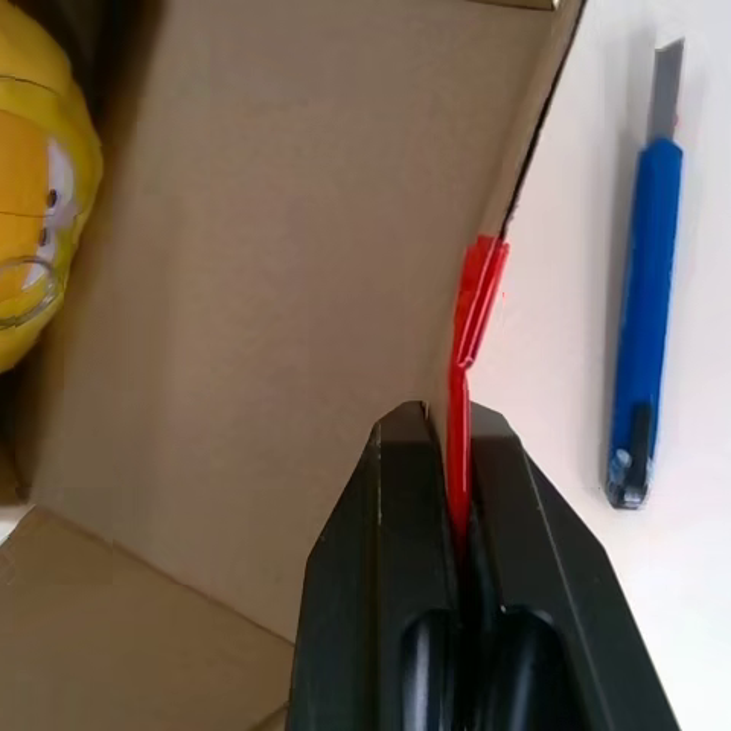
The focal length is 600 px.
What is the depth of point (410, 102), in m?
0.136
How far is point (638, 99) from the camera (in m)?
0.209
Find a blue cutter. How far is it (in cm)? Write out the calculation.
Location: (644, 290)
Opposite edges: (625, 507), (673, 43)
Apparent size = sqrt((673 - 625)^2 + (507 - 43)^2) = 466 px
Real size: about 16.4 cm
Depth = focal length * real size / apparent size = 600 * 16.4 / 466 = 21.1 cm
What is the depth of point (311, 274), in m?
0.140
